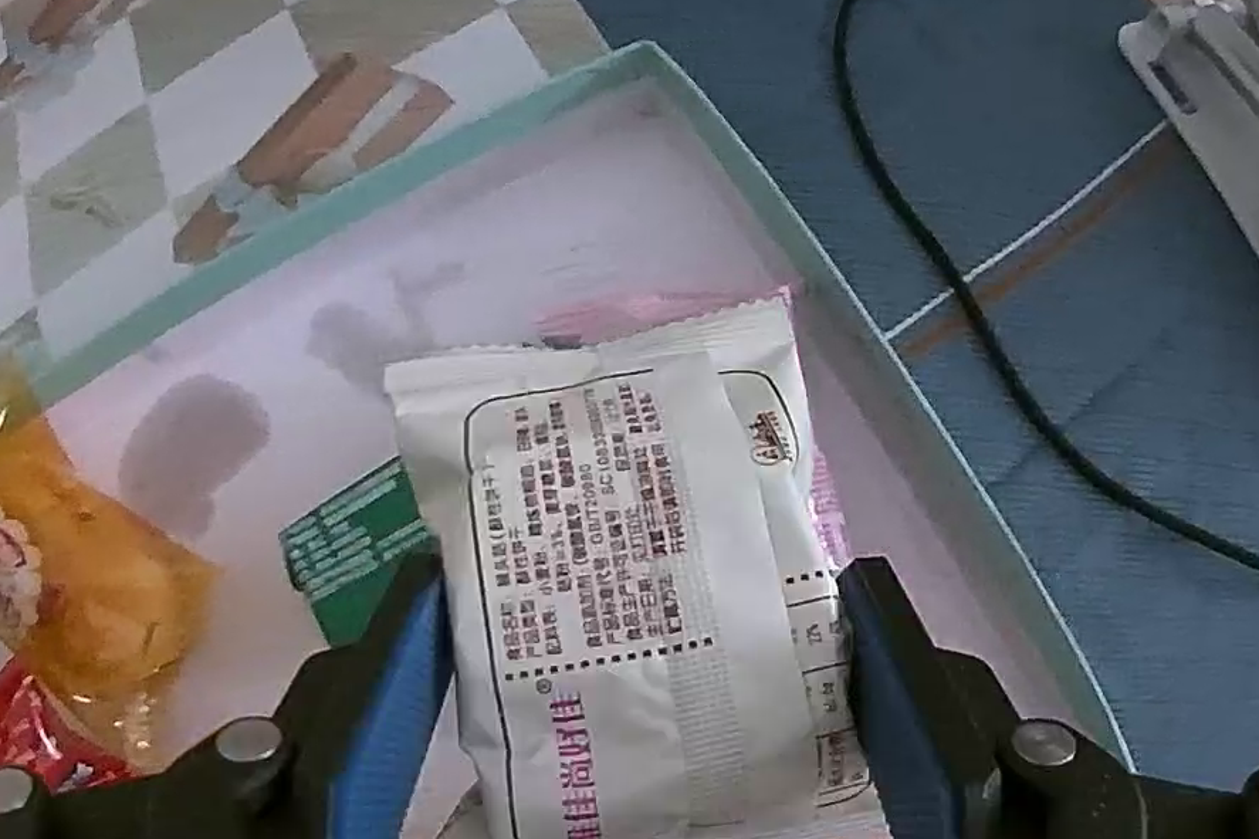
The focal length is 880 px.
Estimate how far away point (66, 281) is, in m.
0.267
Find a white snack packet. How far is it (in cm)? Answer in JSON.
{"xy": [655, 755], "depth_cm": 10.3}
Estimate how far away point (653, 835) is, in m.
0.101
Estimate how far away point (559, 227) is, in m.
0.250
